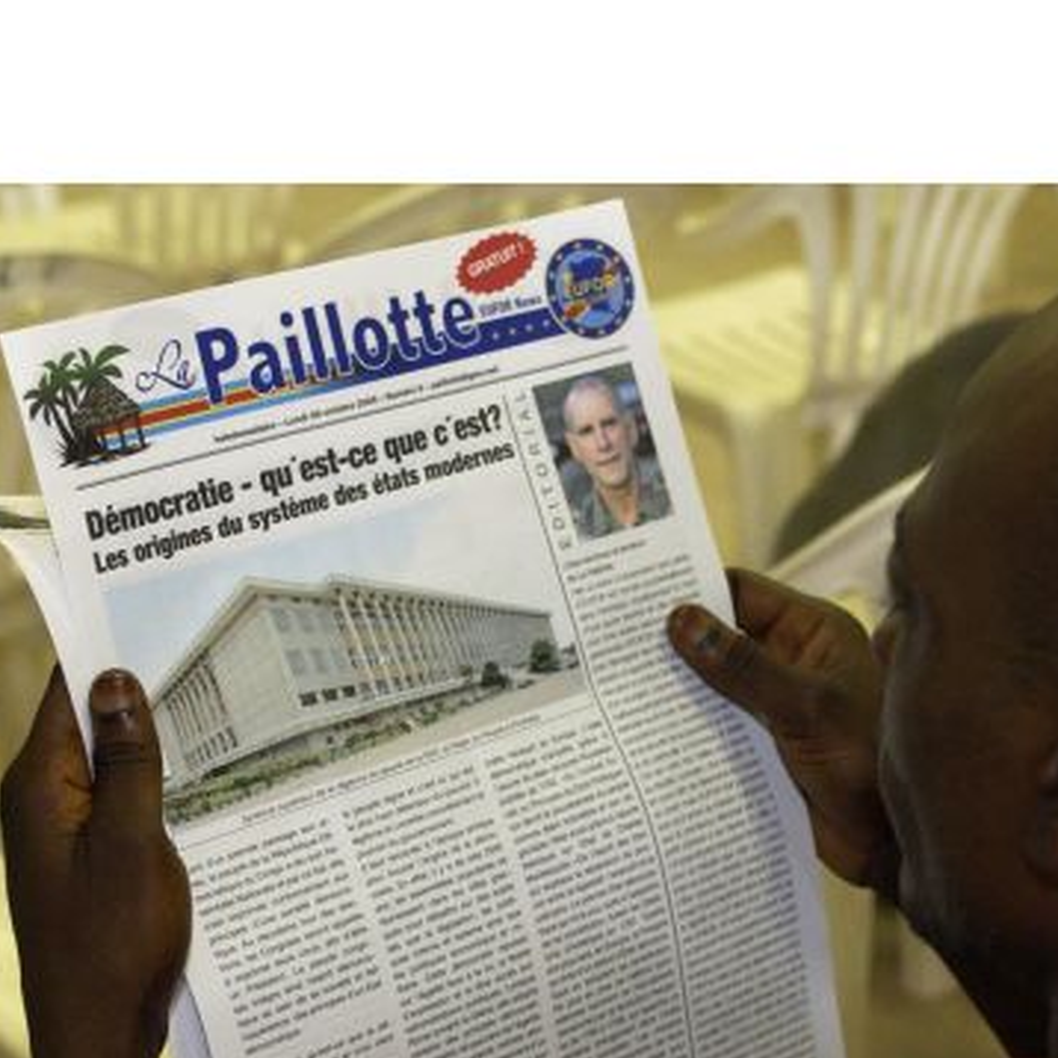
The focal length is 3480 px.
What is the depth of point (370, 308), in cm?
134.8
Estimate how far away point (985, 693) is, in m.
1.19
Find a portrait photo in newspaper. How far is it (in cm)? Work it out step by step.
Location: (604, 450)
Opposite edges: (580, 373), (628, 527)
Apparent size = sqrt((628 - 580)^2 + (527 - 373)^2) = 161 px
Actual size ≈ 6.5 cm
Distance = focal length * actual size / apparent size = 3480 * 6.5 / 161 = 140.5 cm
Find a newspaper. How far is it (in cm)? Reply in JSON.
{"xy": [441, 763], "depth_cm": 136.6}
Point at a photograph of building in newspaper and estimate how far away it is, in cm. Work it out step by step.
Location: (341, 648)
Opposite edges: (152, 695), (560, 601)
Apparent size = sqrt((560 - 152)^2 + (695 - 601)^2) = 419 px
Actual size ≈ 16.2 cm
Distance = focal length * actual size / apparent size = 3480 * 16.2 / 419 = 134.5 cm
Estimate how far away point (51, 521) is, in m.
1.28
